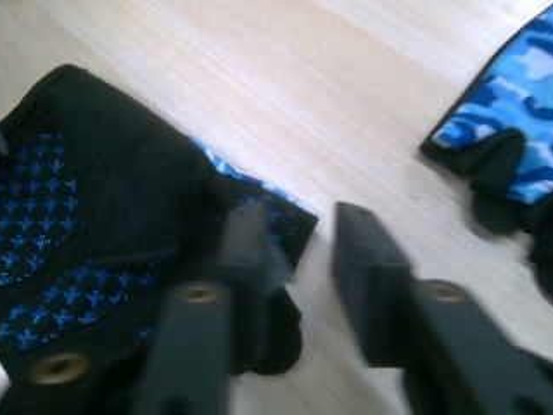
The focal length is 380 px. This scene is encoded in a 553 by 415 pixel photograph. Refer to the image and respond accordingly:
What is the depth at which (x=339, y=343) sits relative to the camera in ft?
0.352

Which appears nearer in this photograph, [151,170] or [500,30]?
[151,170]

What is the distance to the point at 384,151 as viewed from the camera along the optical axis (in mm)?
131

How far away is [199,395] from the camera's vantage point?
47mm

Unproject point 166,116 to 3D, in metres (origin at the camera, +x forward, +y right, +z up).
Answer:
(0.142, -0.042, 0.035)

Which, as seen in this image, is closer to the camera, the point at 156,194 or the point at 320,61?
the point at 156,194

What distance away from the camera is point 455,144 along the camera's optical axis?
117 mm

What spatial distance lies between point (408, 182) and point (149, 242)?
0.084 m

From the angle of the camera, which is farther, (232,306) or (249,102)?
(249,102)

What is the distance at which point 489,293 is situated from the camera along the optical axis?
111mm

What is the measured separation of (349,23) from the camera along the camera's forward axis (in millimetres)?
155

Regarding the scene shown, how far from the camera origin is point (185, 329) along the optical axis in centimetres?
5.8

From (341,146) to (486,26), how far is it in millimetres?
80

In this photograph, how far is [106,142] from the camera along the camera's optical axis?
0.402 ft

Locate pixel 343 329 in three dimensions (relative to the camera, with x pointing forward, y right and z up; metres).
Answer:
(0.109, 0.019, -0.035)

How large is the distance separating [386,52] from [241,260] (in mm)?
116

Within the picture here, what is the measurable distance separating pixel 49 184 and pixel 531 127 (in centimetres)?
15.7
